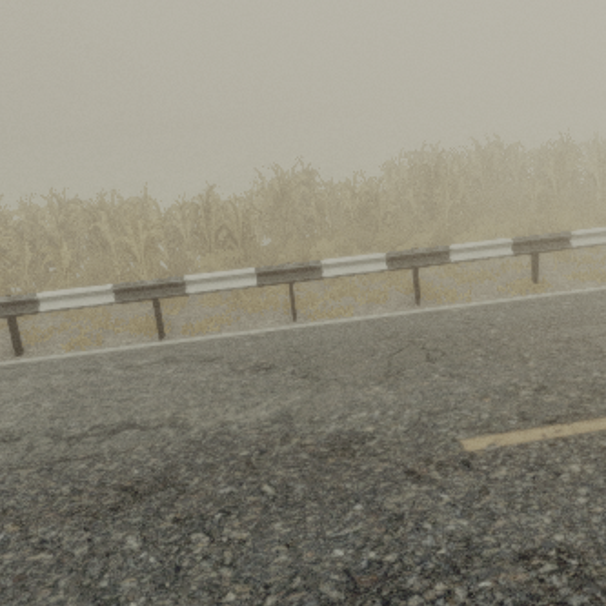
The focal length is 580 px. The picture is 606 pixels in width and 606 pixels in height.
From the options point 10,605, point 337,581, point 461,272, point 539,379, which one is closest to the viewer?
point 337,581

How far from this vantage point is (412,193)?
13594 mm

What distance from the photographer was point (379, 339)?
7915 millimetres

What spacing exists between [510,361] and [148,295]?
17.0ft

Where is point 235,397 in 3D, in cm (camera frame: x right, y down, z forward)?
(-70, 100, 686)

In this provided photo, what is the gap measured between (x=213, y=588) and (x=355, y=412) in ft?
7.52

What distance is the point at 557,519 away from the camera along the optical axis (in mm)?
4428

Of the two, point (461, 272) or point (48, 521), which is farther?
point (461, 272)

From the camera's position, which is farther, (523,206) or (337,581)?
(523,206)

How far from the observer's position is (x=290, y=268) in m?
8.81

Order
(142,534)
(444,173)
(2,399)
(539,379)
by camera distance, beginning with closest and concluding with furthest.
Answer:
(142,534) < (539,379) < (2,399) < (444,173)

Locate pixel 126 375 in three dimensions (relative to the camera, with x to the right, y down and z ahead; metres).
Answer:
(-2.15, 0.84, 7.85)

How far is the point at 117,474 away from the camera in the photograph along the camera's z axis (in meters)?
5.80

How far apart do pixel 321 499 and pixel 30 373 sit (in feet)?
16.4

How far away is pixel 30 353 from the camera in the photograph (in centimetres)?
943

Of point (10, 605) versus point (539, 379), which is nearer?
point (10, 605)

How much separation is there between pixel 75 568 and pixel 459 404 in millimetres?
3584

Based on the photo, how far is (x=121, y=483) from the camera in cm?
566

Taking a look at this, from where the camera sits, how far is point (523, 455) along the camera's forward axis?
16.9 ft
